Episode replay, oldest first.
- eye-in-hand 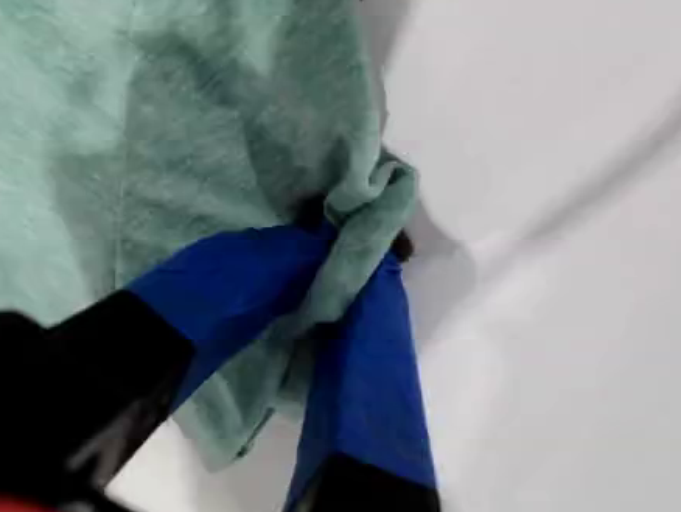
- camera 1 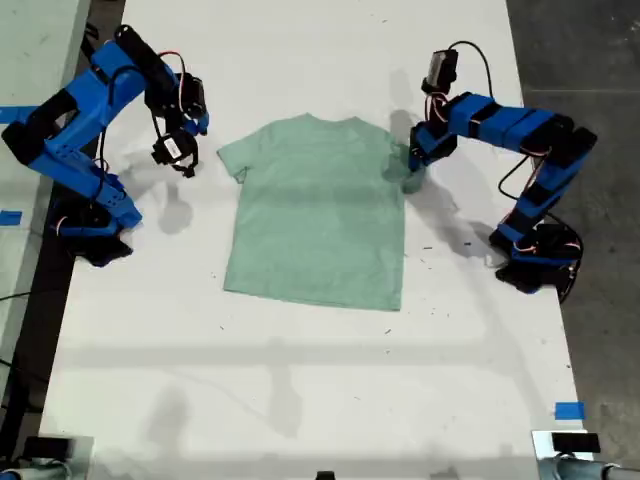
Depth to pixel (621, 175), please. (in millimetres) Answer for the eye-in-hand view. About 143 mm
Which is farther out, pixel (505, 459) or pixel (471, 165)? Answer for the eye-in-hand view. Pixel (505, 459)
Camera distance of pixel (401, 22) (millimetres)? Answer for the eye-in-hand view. About 138 mm
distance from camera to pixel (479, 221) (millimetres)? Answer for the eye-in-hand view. About 154 mm
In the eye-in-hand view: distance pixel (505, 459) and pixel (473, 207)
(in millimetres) About 69 mm
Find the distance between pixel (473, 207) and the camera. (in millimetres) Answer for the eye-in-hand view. About 153 mm
